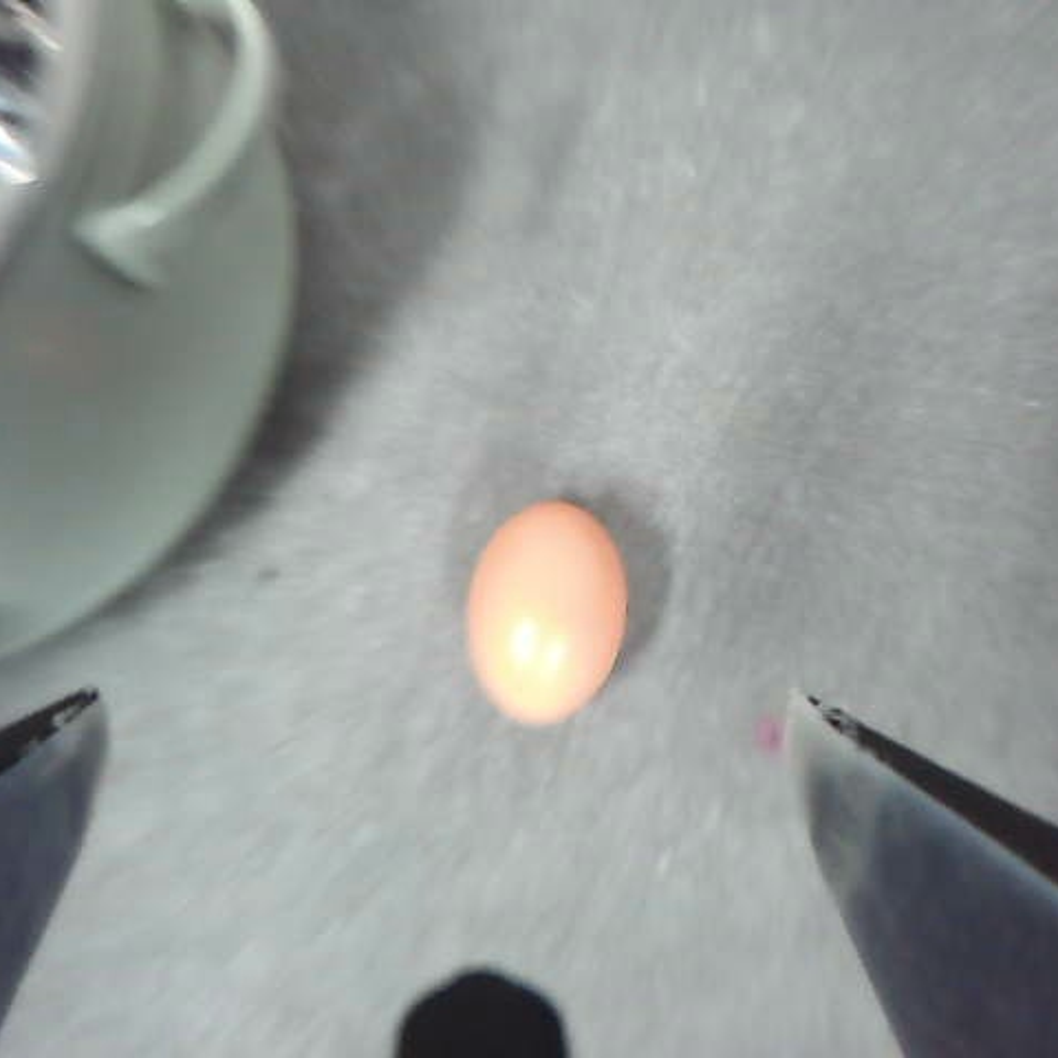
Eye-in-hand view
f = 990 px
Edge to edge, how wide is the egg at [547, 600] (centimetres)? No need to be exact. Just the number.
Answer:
4
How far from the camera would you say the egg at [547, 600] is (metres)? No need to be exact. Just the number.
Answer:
0.26
